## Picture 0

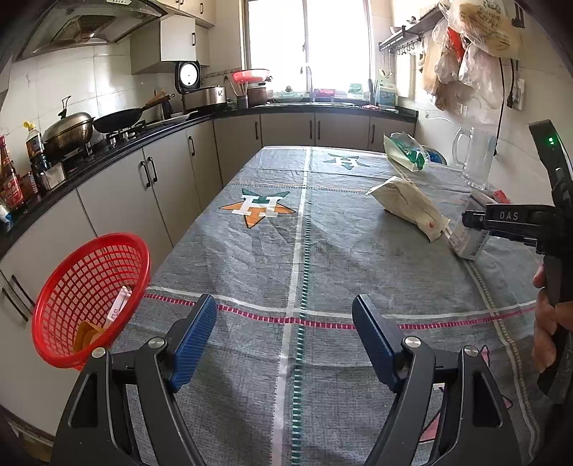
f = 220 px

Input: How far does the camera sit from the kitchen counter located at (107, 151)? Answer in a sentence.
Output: Looking through the camera, the kitchen counter located at (107, 151) is about 25.7 inches away.
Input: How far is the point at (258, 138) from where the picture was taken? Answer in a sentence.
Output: The point at (258, 138) has a depth from the camera of 55.8 inches.
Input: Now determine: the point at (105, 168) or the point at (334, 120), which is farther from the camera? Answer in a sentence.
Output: For the point at (105, 168) versus the point at (334, 120), the deeper object is the point at (334, 120).
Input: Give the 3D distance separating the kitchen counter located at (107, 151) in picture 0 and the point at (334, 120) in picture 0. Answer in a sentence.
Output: The Euclidean distance from the kitchen counter located at (107, 151) in picture 0 to the point at (334, 120) in picture 0 measures 51.5 inches.
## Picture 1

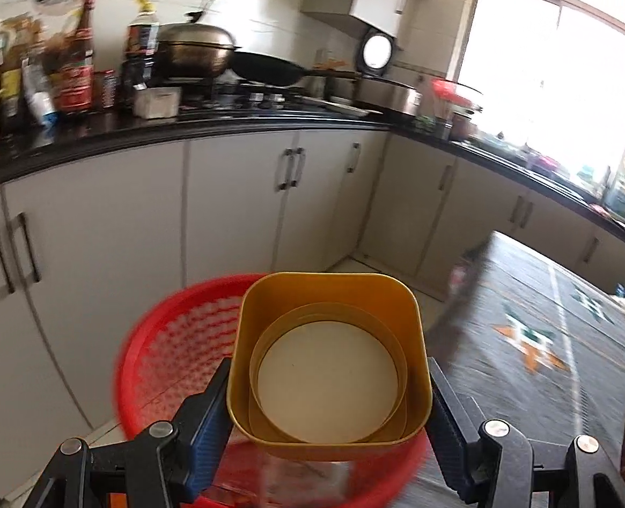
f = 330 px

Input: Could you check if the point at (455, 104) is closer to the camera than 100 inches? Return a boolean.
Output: true
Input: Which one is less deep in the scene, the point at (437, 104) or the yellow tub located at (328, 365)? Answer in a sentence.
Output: Of the yellow tub located at (328, 365) and the point at (437, 104), the one nearer the lens is the yellow tub located at (328, 365).
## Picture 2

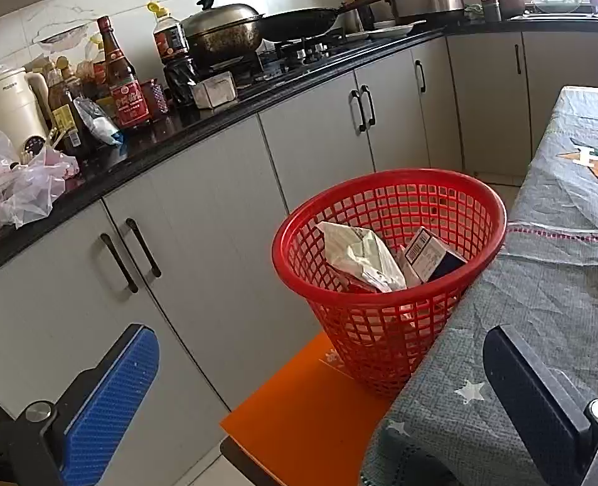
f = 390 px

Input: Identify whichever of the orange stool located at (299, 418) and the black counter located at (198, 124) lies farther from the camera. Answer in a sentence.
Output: Of the orange stool located at (299, 418) and the black counter located at (198, 124), the camera is farther from the black counter.
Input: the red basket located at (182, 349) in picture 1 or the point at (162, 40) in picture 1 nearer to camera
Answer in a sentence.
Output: Looking at the red basket located at (182, 349) in picture 1 and the point at (162, 40) in picture 1, the camera sits closer to the red basket located at (182, 349) in picture 1.
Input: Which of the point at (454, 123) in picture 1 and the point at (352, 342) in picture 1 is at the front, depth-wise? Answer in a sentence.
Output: Between the point at (352, 342) in picture 1 and the point at (454, 123) in picture 1, the nearer to the camera turns out to be the point at (352, 342) in picture 1.
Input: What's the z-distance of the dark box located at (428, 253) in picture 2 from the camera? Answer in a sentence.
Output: Along the camera's viewing axis, the dark box located at (428, 253) in picture 2 is 13.2 inches out.
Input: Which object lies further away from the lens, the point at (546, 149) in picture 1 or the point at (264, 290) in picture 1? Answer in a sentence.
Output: Of the point at (546, 149) in picture 1 and the point at (264, 290) in picture 1, the one sitting further away is the point at (546, 149) in picture 1.
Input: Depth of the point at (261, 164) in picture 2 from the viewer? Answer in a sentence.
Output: The z-distance from the camera to the point at (261, 164) in picture 2 is 33.6 inches.
